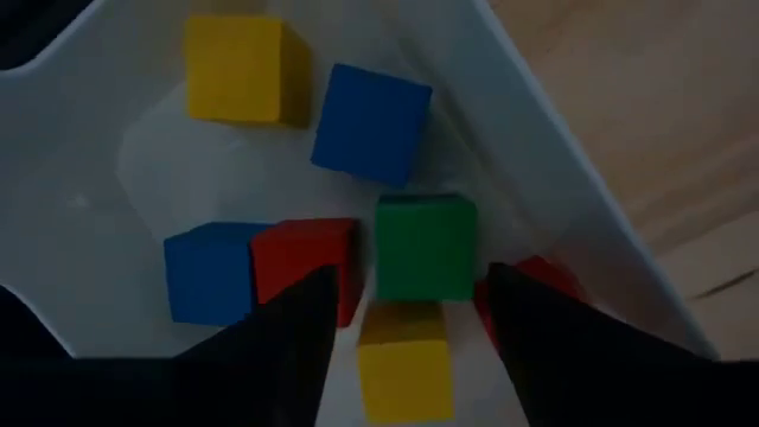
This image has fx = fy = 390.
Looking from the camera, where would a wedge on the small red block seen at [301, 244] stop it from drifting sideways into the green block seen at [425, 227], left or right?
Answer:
Right
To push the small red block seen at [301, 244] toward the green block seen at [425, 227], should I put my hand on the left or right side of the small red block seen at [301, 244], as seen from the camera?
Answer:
Left
